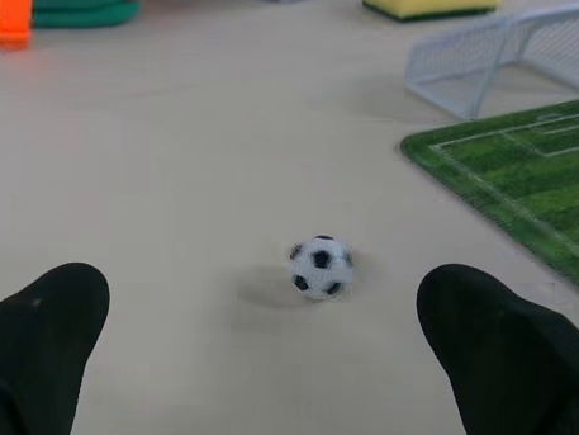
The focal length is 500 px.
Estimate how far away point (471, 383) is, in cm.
8.5
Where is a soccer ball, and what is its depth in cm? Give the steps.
Location: (322, 263)
Edges: (319, 236), (325, 298)
Size in pixels = √((325 − 319)² + (298 − 236)²) = 62 px
True size ≈ 2.2 cm
Depth = focal length × true size ÷ size in pixels = 500 × 2.2 ÷ 62 = 17.7 cm
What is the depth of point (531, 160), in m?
0.25
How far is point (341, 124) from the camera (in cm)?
28.3
